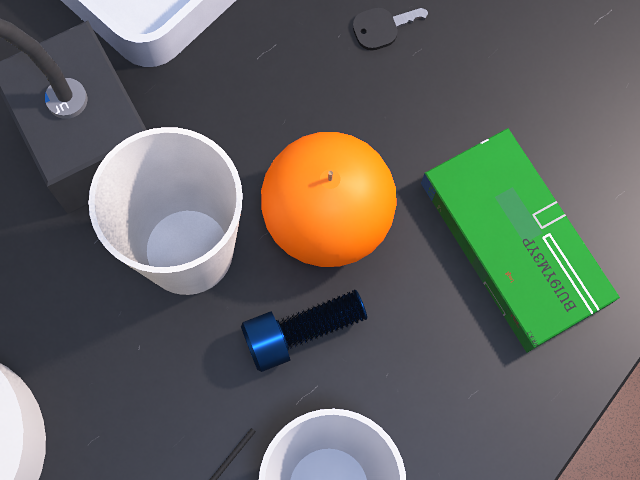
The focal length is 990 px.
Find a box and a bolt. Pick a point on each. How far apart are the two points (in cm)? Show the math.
Box: at (518, 240), depth ~ 59.1 cm
Bolt: at (300, 327), depth ~ 57.3 cm
Offset in the image plane ~ 13.9 cm
Depth offset = 59.1 - 57.3 = 1.8 cm
Straight-line distance = sqrt(offset in the image plane**2 + depth offset**2) = sqrt(13.9**2 + 1.8**2) = 14.0 cm
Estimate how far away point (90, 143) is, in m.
0.568
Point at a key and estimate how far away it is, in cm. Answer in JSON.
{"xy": [382, 26], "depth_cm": 64.8}
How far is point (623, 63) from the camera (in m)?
0.648
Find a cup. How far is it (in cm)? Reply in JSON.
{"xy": [169, 208], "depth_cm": 60.3}
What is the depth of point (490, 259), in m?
0.588
